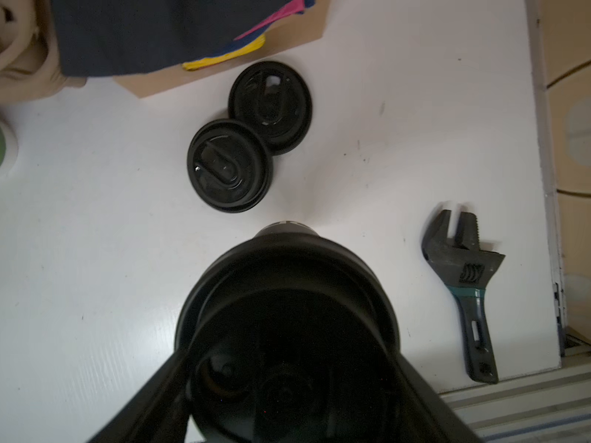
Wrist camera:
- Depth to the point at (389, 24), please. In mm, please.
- 262 mm
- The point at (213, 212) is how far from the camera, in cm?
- 26.9 cm
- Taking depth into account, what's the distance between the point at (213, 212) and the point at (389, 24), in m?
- 0.265 m
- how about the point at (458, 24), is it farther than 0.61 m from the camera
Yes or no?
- No
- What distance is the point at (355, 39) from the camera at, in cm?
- 26.2 cm
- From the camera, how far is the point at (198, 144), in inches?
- 9.0 in
